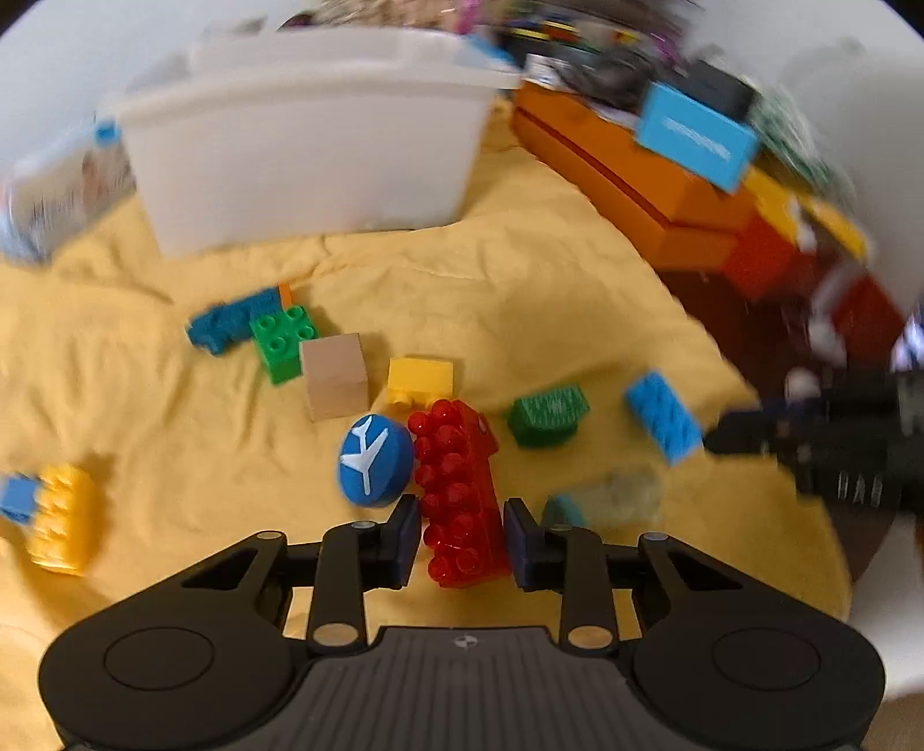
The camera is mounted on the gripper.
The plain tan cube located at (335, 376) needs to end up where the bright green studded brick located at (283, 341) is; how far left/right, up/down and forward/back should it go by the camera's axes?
Left by 0.031 metres, up by 0.019 metres and forward by 0.010 metres
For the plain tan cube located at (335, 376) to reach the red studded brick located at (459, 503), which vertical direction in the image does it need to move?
Down
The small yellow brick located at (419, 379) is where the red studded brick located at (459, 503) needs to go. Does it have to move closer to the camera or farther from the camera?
Farther
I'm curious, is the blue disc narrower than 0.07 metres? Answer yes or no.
Yes
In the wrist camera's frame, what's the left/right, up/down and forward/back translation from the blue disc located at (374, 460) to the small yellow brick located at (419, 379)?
Right by 0.013 metres, up by 0.034 metres and forward by 0.048 metres
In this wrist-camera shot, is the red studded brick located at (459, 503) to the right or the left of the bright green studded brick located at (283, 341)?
Right
